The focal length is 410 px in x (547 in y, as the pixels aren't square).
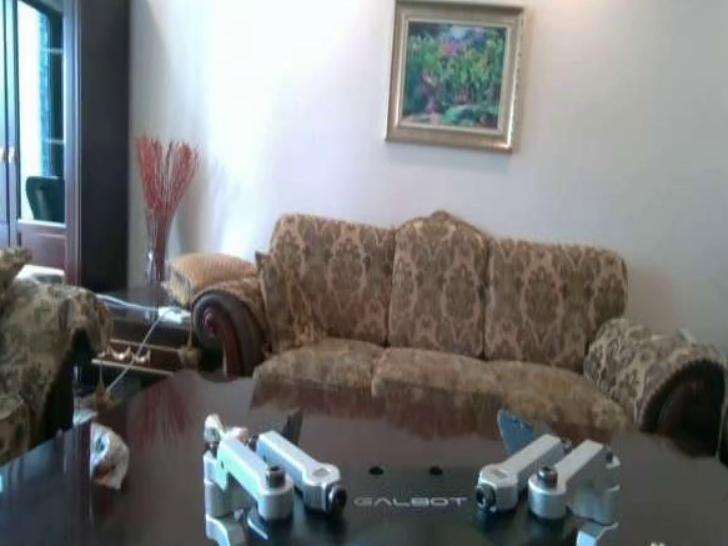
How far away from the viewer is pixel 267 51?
2721 millimetres

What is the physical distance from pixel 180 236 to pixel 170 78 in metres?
0.811

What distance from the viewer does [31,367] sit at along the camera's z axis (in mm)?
1343

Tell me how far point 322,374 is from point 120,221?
1.927 m

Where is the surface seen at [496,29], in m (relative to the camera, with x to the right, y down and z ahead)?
(0.813, -1.118, 2.489)

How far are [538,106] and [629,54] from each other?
0.567 meters

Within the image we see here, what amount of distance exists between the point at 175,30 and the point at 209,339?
5.972 ft

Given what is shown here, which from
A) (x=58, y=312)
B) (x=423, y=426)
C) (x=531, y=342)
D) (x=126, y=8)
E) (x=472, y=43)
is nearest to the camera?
(x=423, y=426)

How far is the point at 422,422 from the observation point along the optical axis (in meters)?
1.199

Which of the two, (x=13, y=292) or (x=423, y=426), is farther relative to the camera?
(x=13, y=292)

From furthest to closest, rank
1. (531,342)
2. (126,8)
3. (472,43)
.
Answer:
(126,8) > (472,43) > (531,342)

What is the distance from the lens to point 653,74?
238.6cm

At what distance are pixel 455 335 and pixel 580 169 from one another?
3.696ft

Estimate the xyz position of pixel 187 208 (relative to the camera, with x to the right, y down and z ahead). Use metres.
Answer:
(-1.218, -0.336, 2.855)

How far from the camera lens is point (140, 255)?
2.909 metres

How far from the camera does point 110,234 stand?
9.035 ft

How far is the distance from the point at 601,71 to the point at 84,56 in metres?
3.110

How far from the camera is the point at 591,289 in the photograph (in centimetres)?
216.3

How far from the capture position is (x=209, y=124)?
9.204ft

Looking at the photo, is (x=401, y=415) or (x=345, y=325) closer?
(x=401, y=415)

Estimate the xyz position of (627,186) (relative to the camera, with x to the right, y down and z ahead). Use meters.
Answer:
(1.607, -0.393, 2.425)

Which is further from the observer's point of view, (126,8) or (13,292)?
(126,8)

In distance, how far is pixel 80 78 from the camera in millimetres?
2479
